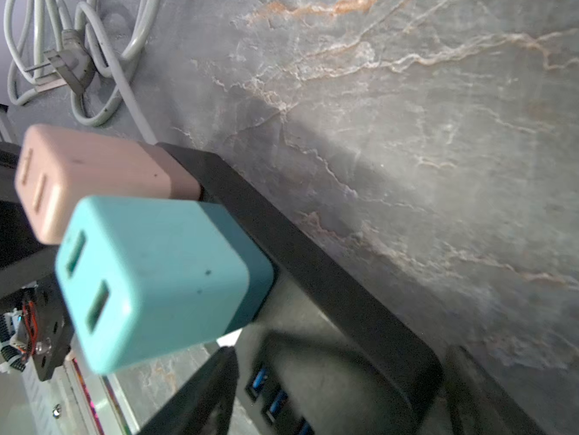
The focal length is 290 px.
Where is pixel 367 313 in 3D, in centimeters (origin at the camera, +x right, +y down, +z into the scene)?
(2.7, 3.0, 9.9)

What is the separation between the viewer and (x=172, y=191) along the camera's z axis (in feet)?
0.394

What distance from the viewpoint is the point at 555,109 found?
0.244 ft

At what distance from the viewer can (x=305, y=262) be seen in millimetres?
111

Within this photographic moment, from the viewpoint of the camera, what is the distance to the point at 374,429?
0.261ft

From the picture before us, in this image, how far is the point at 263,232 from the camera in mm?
116

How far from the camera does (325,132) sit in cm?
12.8

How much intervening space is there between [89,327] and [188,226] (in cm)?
3.2

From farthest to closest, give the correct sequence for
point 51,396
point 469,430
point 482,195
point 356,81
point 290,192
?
1. point 51,396
2. point 290,192
3. point 356,81
4. point 482,195
5. point 469,430

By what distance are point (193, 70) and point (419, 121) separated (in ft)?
0.504

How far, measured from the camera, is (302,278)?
0.331ft

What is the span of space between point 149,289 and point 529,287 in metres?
0.103

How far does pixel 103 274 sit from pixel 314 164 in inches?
3.33

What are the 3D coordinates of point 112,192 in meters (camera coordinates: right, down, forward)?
(-0.057, -0.009, 0.109)

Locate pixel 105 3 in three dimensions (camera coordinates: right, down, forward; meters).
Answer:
(-0.166, -0.186, 0.289)

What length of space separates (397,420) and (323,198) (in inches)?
3.10

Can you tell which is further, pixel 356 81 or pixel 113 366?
pixel 356 81

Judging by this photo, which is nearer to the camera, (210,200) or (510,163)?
(510,163)

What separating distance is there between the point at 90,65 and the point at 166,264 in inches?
10.92

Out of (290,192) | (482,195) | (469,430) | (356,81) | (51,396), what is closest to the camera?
(469,430)

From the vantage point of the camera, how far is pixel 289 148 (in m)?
0.142

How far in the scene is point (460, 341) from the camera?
9.1 centimetres

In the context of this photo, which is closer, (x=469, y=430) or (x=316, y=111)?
(x=469, y=430)
